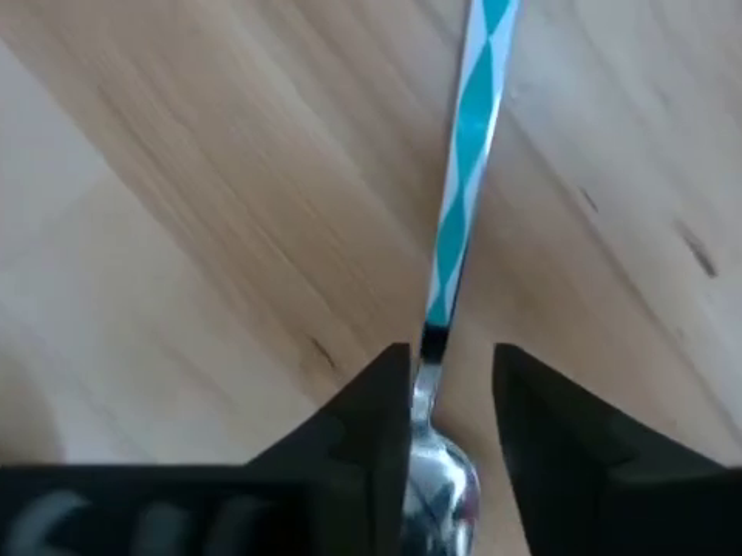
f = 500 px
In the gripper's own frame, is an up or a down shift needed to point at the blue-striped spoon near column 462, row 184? up
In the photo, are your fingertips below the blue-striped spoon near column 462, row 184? yes
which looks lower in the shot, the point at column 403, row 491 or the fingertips the point at column 403, row 491
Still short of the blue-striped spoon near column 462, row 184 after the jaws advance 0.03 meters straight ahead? no
